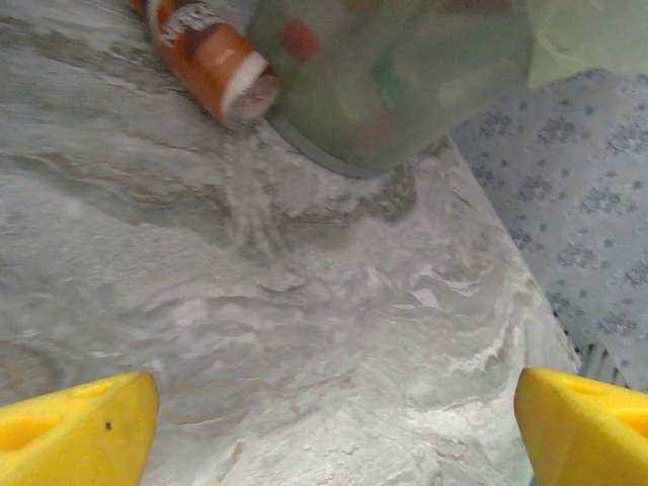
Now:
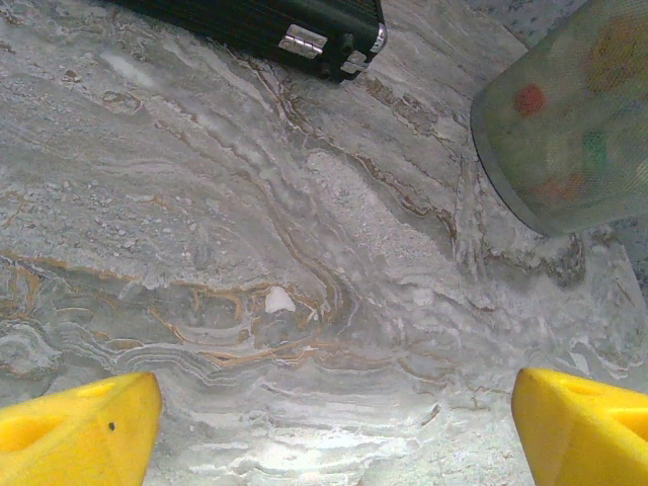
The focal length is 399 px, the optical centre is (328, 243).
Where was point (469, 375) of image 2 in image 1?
[281, 381]
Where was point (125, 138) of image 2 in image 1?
out of view
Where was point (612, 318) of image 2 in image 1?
[454, 233]
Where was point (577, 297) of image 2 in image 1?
[411, 225]
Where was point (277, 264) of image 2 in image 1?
out of view
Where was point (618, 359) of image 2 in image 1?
[467, 275]
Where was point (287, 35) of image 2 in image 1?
out of view
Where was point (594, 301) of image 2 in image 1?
[432, 222]
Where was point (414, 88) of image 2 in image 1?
[128, 32]
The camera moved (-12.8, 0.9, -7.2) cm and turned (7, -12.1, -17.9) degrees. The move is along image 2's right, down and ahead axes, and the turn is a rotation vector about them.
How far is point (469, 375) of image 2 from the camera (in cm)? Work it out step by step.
In image 1: (281, 381)
Lens distortion: small
Without the rotation = (281, 381) rotated by (-7, 12.1, 17.9) degrees = (315, 426)
Shift in x = 315 - 469 = -154 px
Pixels from centre = 315 - 328 = -13 px
Depth = (focal length * move right - pixels from centre * move ahead) / shift = (399 * (-12.8) - (-13) * (-7.2)) / (-154) = (-5107.2 - 93.6) / (-154) = -5200.8 / (-154) = 33.8 cm
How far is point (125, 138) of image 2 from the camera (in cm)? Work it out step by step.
In image 1: out of view, so can't triangulate
Depth ≈ 24.1 cm
